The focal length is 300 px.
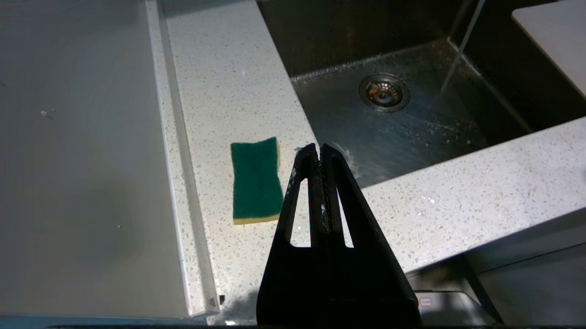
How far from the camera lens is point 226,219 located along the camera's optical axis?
0.33 metres

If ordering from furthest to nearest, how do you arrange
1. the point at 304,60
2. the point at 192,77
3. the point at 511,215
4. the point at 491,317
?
the point at 491,317 → the point at 304,60 → the point at 192,77 → the point at 511,215

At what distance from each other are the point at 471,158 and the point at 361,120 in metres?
0.33

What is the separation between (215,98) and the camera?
40.7 centimetres

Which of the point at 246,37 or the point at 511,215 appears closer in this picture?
the point at 511,215

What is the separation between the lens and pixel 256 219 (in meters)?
0.32

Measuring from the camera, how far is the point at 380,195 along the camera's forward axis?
13.33 inches

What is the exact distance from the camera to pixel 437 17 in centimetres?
70.1

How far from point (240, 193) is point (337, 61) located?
50.5cm

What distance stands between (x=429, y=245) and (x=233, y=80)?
12.89 inches

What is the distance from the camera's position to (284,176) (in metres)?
0.34

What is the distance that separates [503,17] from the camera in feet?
2.08

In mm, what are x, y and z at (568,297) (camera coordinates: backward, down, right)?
(-726, 317, 677)

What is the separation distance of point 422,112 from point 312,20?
32.0 centimetres

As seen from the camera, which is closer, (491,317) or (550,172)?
(550,172)

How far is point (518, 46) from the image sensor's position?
0.62 m

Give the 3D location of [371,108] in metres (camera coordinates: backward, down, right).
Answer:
(-0.685, -0.140, 0.180)
